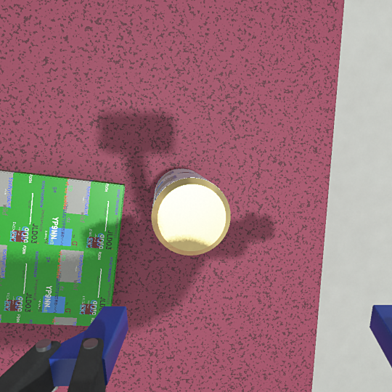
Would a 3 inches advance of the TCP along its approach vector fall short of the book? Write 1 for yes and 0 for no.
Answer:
1
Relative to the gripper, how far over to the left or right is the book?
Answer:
Roughly 7 inches left for the book.
